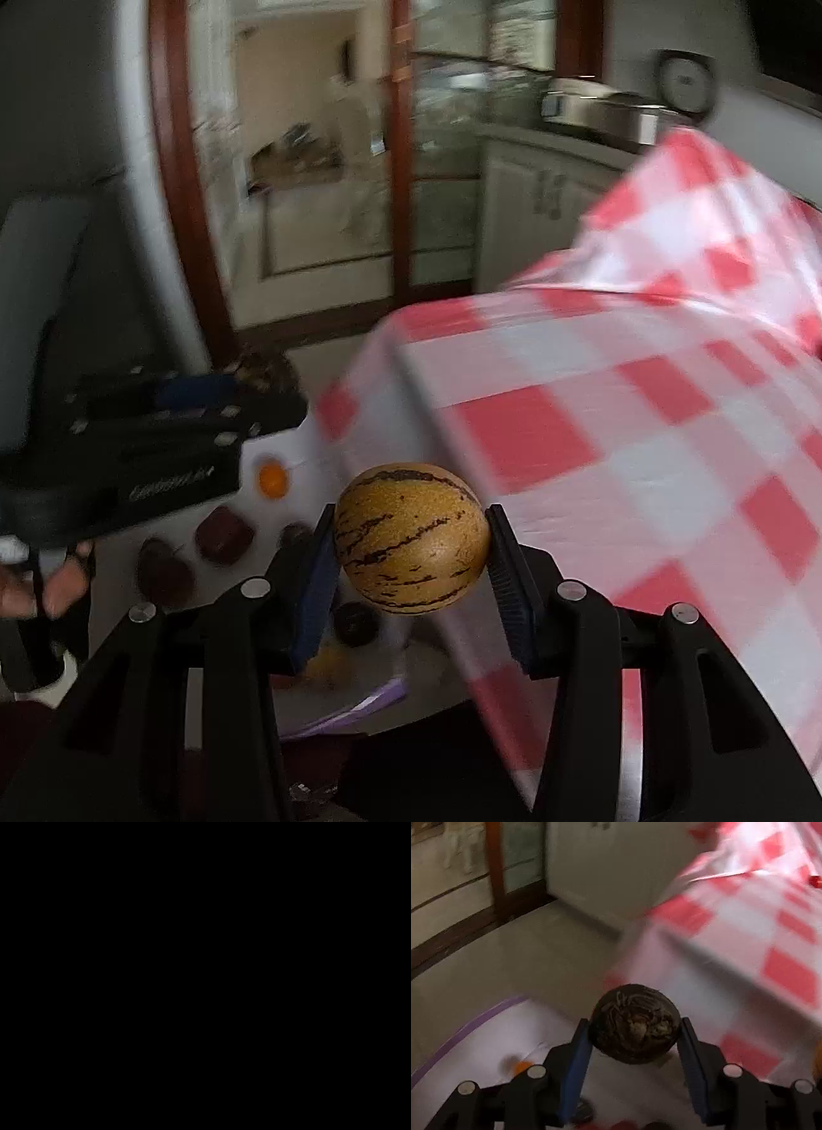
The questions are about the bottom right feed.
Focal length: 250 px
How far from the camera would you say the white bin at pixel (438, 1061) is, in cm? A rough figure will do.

19 cm

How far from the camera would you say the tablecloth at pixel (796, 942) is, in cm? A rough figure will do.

22 cm

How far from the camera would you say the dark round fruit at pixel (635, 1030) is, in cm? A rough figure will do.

10 cm

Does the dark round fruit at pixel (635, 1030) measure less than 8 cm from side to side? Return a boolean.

true

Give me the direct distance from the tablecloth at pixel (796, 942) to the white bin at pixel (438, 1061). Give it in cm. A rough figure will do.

40 cm

